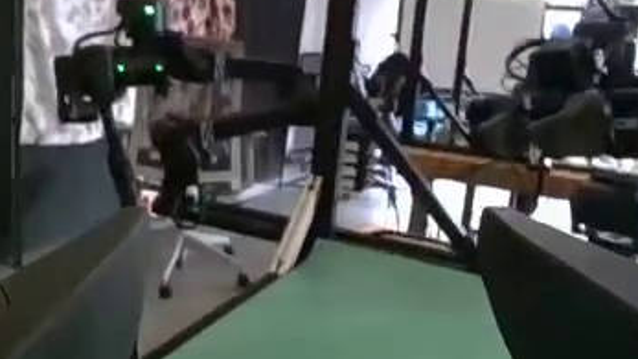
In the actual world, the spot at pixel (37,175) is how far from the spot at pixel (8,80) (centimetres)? 51.9 cm.
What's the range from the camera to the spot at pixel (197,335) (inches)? 22.2 in.
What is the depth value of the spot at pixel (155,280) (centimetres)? 291.0 cm.
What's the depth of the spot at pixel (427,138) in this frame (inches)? 81.3 in.
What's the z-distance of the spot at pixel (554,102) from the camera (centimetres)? 60.6 cm.
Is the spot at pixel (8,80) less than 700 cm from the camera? Yes.
